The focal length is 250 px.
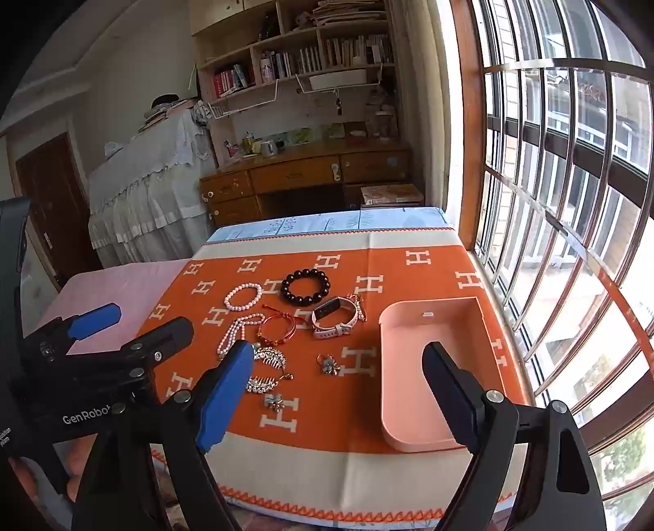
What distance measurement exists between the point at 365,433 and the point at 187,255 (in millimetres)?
1650

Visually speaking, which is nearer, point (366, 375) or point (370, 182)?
point (366, 375)

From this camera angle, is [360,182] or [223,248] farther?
[360,182]

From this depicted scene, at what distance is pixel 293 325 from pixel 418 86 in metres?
0.835

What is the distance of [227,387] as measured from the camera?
8.1 cm

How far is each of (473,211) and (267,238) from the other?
0.816 metres

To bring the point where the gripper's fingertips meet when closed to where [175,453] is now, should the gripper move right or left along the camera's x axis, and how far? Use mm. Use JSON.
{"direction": "left", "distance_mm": 46}

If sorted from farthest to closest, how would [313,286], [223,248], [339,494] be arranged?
[223,248] > [313,286] > [339,494]

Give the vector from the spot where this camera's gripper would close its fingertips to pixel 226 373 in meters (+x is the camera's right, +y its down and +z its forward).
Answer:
(-0.043, -0.002, -0.046)

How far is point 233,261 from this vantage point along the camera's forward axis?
54.9 centimetres

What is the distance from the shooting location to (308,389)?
28.6 centimetres

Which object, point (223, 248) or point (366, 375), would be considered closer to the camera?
point (366, 375)

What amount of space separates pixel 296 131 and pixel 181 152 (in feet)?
2.605

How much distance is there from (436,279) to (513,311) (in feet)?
1.795

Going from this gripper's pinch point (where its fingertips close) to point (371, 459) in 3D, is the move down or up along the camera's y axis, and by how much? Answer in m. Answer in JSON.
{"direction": "down", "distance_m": 0.146}

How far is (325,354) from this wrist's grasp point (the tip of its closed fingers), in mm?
204

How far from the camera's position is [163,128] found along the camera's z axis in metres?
1.126

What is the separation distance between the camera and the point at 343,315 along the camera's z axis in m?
0.372

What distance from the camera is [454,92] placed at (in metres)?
0.504

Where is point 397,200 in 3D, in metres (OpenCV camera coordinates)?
(0.230, -0.314, 0.925)

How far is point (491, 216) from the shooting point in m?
0.879

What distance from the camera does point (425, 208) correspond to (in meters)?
0.623

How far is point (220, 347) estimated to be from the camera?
0.350 metres

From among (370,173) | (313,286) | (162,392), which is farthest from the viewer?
(370,173)

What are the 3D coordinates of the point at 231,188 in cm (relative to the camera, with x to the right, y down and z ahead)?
(-60.7, -53.0, 126.4)

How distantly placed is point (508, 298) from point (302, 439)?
2.586 feet

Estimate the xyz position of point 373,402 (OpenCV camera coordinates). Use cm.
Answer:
(4.0, 13.8, 26.1)
